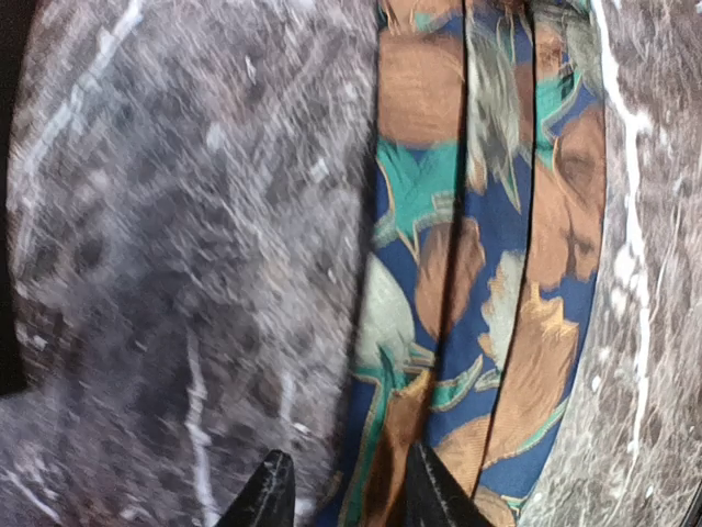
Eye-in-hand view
Across and up/down, how far is the long narrow necktie at 478,299 from where the TCP is pointing? A rough figure will do. Say it as you would aloud.
Right by four centimetres, up by three centimetres
Forward gap along the gripper's axis between gripper tips and the long narrow necktie at 478,299? A rough figure will do. Say it as you would aloud.
Three centimetres
